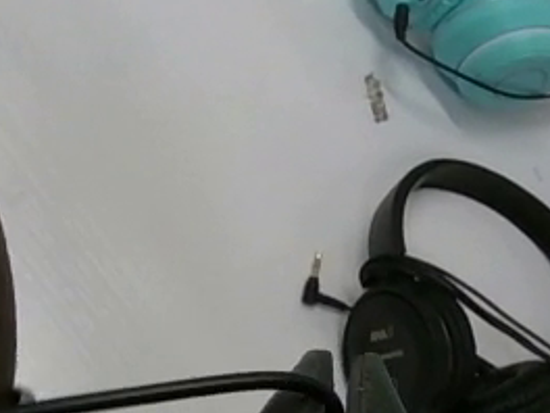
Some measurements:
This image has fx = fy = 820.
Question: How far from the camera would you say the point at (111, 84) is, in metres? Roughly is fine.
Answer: 0.43 metres.

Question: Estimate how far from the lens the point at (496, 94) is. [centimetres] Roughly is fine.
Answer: 48 centimetres.

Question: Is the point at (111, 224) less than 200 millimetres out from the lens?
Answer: No.

